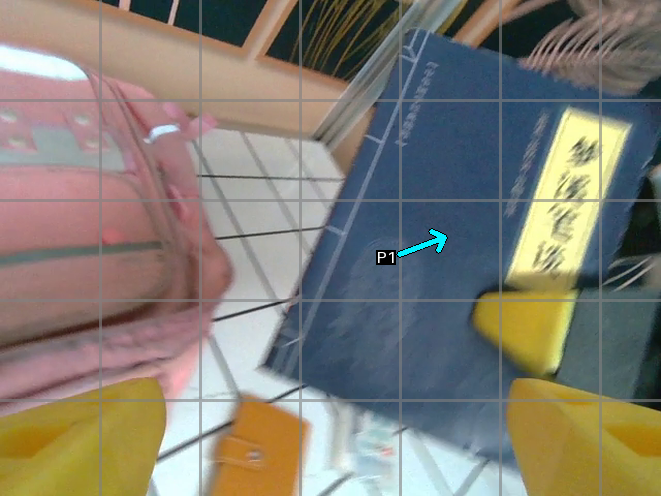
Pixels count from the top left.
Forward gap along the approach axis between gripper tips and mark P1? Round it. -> 10 cm
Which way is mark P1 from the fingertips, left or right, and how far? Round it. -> 5 cm to the right
